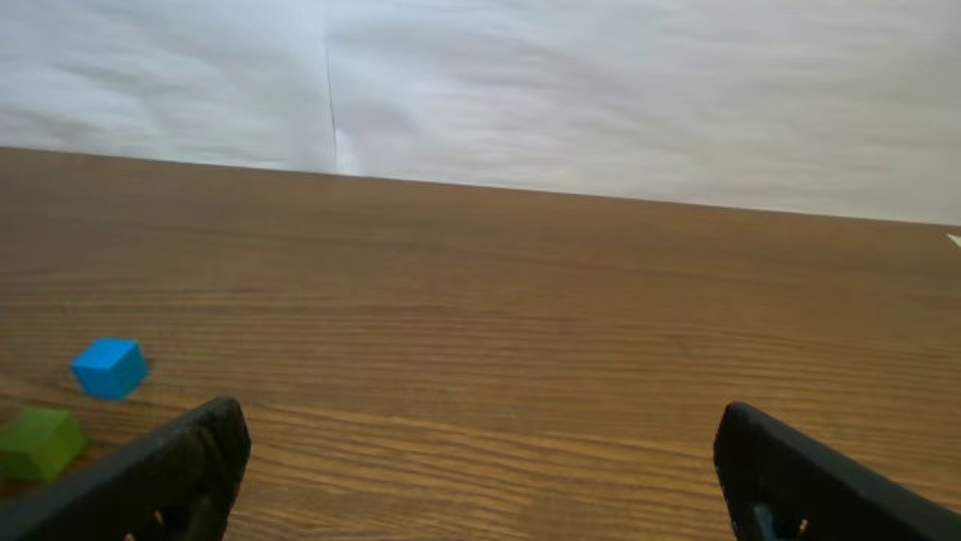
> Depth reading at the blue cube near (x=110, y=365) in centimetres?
30.6 centimeters
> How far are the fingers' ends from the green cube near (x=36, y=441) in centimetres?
28.2 centimeters
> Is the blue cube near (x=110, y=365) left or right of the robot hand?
left
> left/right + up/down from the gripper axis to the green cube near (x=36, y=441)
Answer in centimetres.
left by 23.2 centimeters, down by 12.2 centimeters
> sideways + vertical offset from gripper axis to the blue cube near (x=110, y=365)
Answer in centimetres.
left by 23.4 centimeters, down by 12.1 centimeters
